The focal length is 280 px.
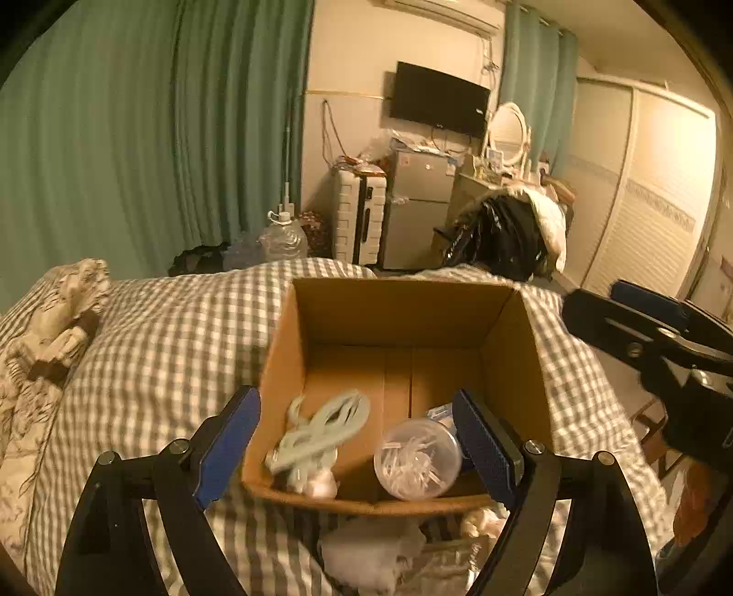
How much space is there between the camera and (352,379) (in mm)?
299

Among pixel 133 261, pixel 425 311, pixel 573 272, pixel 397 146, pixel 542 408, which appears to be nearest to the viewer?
pixel 542 408

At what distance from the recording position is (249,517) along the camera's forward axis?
178 millimetres

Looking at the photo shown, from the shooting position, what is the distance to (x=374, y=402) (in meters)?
0.283

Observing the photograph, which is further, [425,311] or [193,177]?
[193,177]

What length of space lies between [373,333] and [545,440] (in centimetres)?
20.2

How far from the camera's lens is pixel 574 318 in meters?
0.084

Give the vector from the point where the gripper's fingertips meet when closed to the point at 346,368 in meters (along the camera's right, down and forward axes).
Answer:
(-0.010, 0.026, 0.177)

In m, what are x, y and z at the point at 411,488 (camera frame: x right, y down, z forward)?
(0.039, 0.121, 0.165)

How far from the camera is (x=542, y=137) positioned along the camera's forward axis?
5.278 ft

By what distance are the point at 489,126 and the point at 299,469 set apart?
2.275 metres

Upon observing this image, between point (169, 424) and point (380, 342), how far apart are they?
24.2cm

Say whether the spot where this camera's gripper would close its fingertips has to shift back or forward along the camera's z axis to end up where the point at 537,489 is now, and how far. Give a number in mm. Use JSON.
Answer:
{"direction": "back", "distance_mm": 78}

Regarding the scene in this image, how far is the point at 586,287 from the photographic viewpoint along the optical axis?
1.787 metres

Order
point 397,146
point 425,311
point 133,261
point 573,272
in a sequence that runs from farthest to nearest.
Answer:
point 573,272 → point 397,146 → point 133,261 → point 425,311

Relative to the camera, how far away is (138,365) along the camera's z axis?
0.736 feet

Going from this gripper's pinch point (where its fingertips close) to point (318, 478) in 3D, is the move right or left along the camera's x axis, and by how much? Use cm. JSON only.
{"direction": "left", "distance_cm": 2.7}

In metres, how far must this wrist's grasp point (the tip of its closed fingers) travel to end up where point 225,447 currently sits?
0.068

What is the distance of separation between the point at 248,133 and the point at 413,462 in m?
2.011

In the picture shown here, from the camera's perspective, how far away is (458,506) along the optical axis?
0.137 meters

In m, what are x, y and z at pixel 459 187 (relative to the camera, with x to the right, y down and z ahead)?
(0.744, -0.892, 1.765)

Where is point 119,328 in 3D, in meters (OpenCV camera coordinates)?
(-0.300, 0.019, 0.265)

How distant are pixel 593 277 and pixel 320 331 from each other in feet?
8.078

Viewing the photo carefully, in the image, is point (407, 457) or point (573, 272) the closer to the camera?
point (407, 457)

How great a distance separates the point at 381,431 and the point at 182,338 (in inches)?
9.19

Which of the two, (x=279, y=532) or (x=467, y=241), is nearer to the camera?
(x=279, y=532)

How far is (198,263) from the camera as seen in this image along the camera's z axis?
172.0 centimetres
